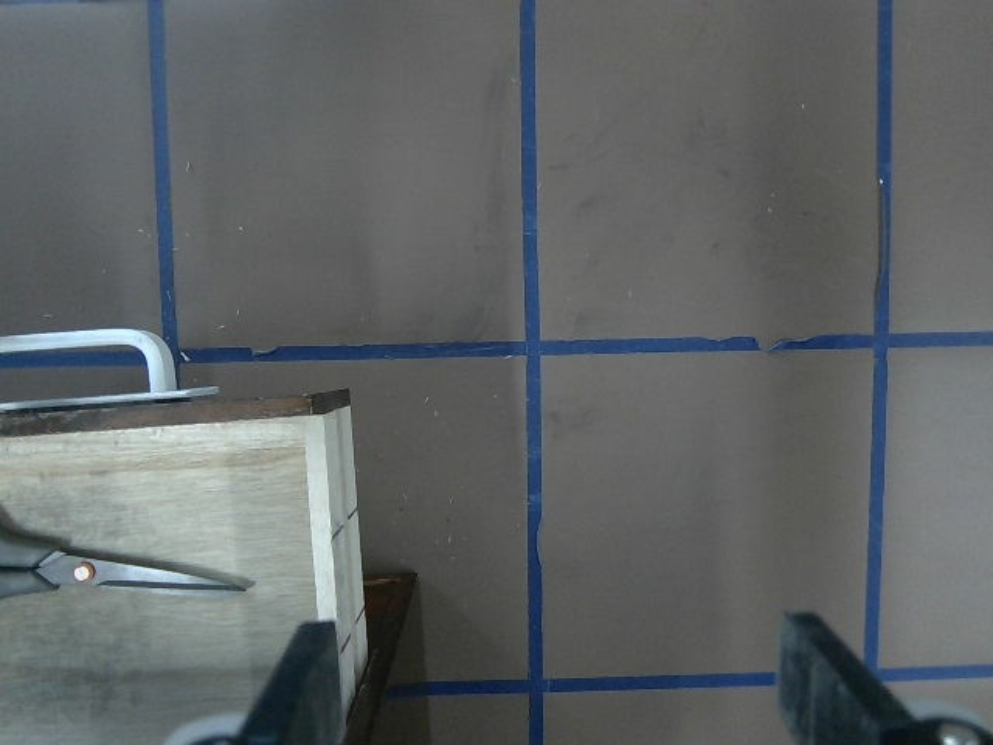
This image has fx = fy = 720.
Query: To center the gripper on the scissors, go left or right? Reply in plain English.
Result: In the photo, the scissors are found to the left of the gripper.
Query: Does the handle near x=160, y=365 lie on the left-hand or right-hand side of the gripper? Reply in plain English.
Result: In this image, the handle near x=160, y=365 sits on the gripper's left.
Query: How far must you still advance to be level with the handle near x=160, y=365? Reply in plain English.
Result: Along where the gripper points, the separation between its tips and the handle near x=160, y=365 is 17.0 cm.
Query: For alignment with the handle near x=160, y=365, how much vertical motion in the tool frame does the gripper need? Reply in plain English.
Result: The vertical component of the handle near x=160, y=365's offset from the gripper axis, in the wrist image, is 4.5 cm up.
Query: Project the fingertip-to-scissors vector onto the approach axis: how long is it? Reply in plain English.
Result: Ignoring sideways offset, the scissors are ahead of the fingertips along the approach axis by 18.5 cm.
